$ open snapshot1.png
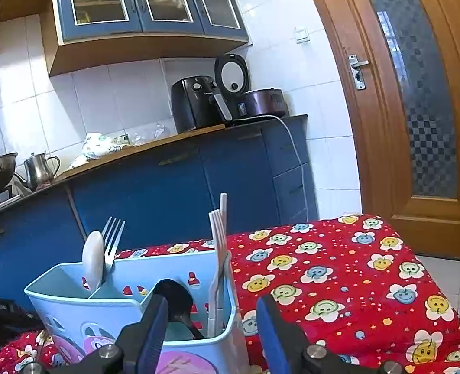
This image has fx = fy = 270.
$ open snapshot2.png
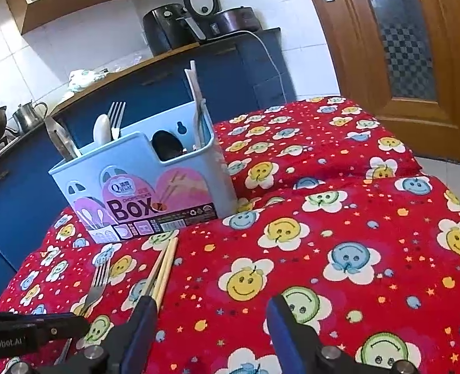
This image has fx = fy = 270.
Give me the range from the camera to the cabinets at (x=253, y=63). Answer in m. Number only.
1.24
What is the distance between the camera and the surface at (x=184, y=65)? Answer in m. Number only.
0.95
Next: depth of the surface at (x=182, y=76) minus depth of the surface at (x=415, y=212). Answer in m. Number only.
0.78
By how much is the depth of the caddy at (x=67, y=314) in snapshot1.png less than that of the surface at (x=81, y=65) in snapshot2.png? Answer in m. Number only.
0.94
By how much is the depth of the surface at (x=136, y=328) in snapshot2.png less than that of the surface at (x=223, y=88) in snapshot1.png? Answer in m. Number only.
1.36
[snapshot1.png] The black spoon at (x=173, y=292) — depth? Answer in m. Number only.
0.20
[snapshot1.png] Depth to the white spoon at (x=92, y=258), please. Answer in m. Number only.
0.21
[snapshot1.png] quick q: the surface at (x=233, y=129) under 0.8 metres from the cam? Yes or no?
No
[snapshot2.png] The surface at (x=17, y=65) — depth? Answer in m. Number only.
0.85
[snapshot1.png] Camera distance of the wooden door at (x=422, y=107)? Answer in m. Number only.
0.97
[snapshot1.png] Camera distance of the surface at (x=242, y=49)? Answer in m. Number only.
1.56
